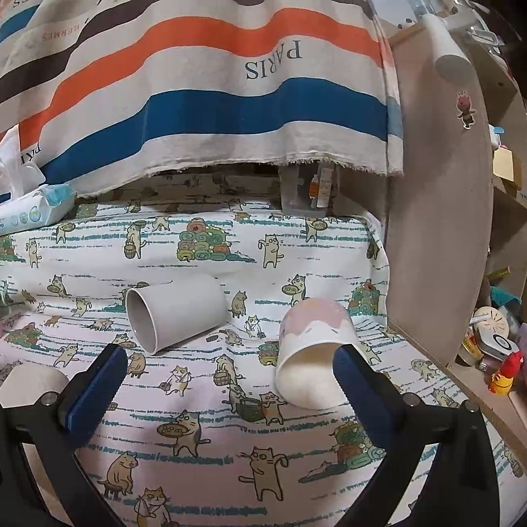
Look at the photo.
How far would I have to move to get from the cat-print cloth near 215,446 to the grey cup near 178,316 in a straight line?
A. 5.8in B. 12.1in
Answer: A. 5.8in
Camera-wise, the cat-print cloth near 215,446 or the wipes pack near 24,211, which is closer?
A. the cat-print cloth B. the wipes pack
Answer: A. the cat-print cloth
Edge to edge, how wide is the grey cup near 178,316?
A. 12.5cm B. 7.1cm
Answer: B. 7.1cm
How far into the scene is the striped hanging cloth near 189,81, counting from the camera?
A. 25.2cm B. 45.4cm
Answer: A. 25.2cm
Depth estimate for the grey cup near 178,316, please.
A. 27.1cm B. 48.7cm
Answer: A. 27.1cm
